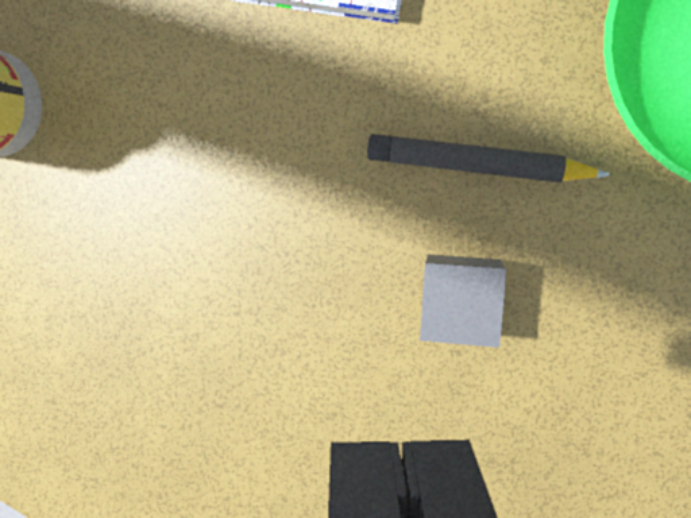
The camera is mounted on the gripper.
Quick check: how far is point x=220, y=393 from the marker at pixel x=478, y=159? Around 17.9 cm.
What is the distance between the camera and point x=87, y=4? 34.5 cm or so.
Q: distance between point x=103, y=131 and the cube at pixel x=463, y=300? I get 20.3 cm.
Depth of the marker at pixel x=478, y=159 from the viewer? 31.3 cm or so.
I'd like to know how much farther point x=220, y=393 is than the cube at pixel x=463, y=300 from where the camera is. Point x=220, y=393 sits 6.1 cm further back.
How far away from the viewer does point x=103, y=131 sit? Somewhere near 35.2 cm.
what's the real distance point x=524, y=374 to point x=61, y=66 About 28.2 cm apart.
